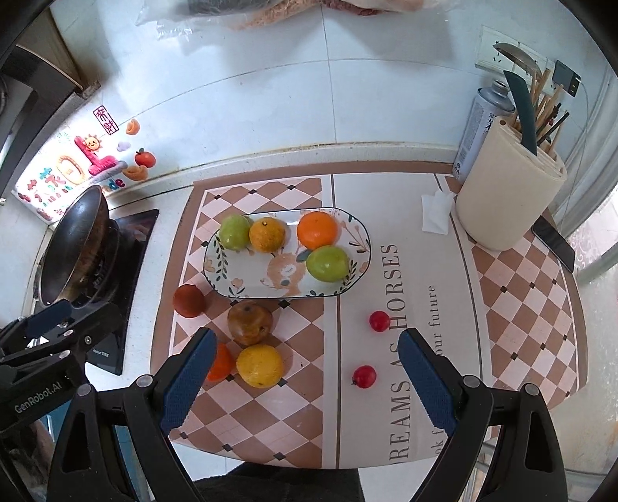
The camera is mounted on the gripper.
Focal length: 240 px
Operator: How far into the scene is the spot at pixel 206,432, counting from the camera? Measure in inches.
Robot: Approx. 11.0 inches.
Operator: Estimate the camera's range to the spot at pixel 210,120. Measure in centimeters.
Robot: Approx. 40.5 centimeters.
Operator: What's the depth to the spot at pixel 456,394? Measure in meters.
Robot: Approx. 0.059 meters.
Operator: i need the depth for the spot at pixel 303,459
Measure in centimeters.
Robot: Approx. 25.1 centimeters.
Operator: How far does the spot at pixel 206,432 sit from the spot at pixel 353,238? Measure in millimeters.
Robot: Approx. 400 millimeters.
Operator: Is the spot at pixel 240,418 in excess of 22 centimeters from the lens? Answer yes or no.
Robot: Yes.
